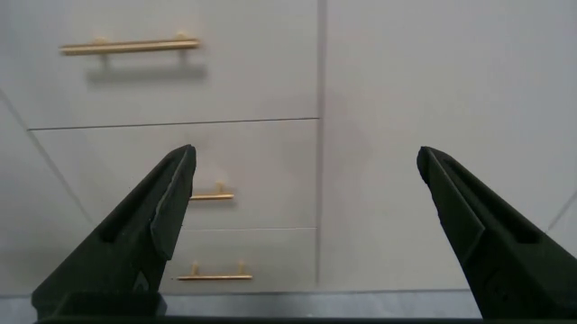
<question>From the camera, how far is the drawer fronts at x=225, y=162?</question>
<answer>Roughly 421 millimeters.</answer>
<question>From the camera, how far is pixel x=408, y=271?</question>
<answer>Roughly 615 millimeters.</answer>
<question>From the camera, how far is pixel x=32, y=26?</question>
<answer>Roughly 305 millimeters.</answer>
